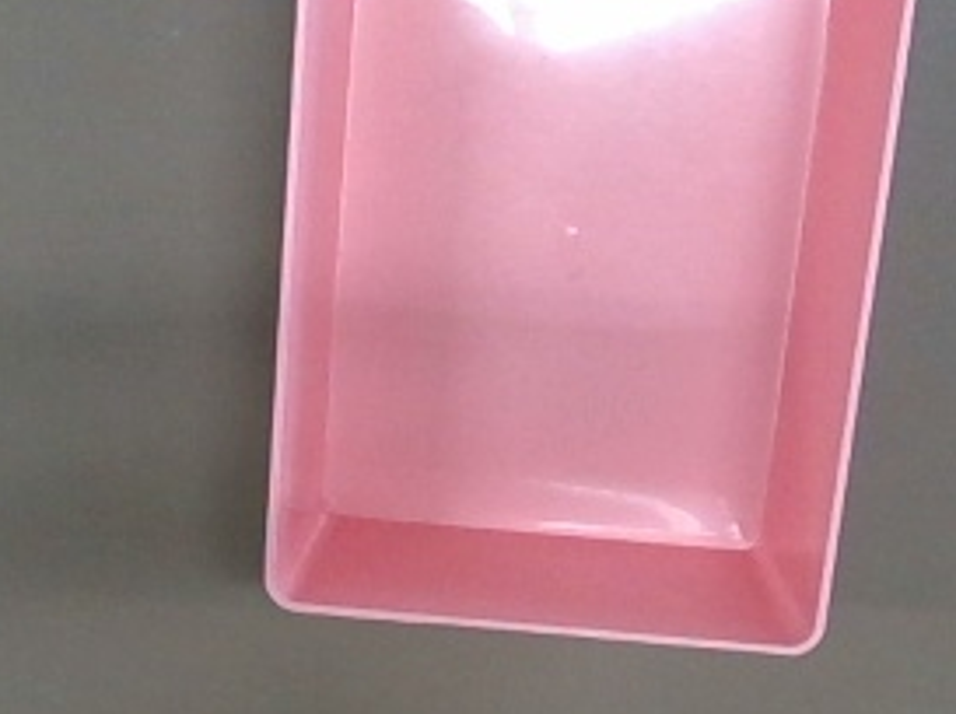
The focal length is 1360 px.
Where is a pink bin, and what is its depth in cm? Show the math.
Location: (604, 78)
Endpoints: (290, 219), (873, 268)
Size in the image = sqrt((873 - 290)^2 + (268 - 219)^2) = 585 px
Real size ≈ 24.5 cm
Depth = focal length * real size / size in the image = 1360 * 24.5 / 585 = 57.0 cm
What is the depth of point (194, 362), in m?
0.666
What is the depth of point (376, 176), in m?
0.646
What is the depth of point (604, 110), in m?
0.634
